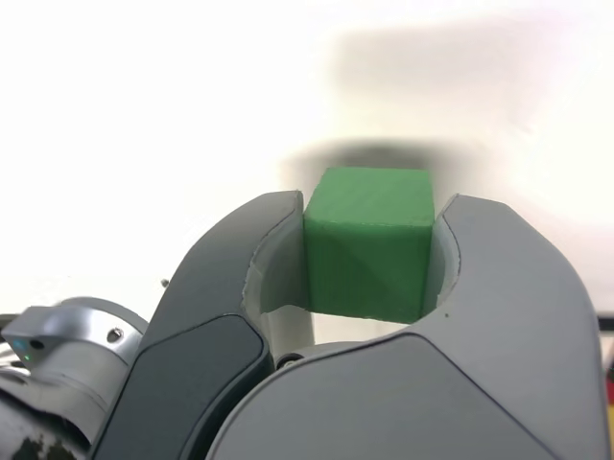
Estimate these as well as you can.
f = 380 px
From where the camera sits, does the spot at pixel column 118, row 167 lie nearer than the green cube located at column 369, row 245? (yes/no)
No

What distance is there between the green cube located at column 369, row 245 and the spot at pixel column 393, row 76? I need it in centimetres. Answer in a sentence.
A straight line from the green cube located at column 369, row 245 to the spot at pixel column 393, row 76 would be 11.2cm long.

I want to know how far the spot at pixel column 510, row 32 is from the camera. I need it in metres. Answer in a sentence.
The range from the camera to the spot at pixel column 510, row 32 is 0.167m.

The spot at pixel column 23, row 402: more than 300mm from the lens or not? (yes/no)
No

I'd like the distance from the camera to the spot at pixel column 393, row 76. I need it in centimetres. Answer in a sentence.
Along the camera's viewing axis, the spot at pixel column 393, row 76 is 18.3cm out.

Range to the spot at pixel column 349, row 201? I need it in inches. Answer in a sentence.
The camera is separated from the spot at pixel column 349, row 201 by 4.5in.

